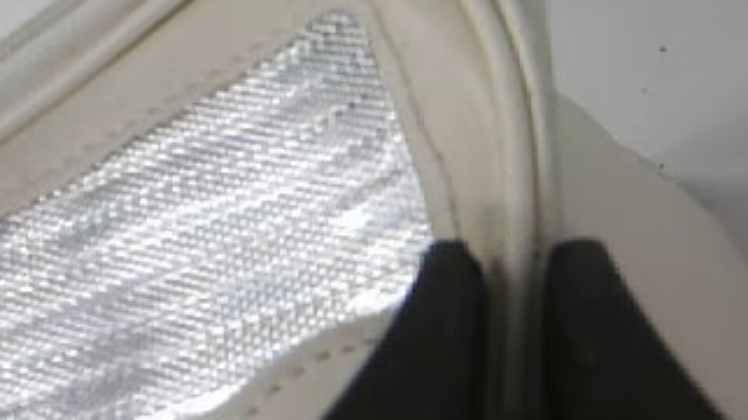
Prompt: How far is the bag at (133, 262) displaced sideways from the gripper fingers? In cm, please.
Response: That's 4.8 cm left.

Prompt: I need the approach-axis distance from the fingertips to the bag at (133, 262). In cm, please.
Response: Approximately 2.5 cm.

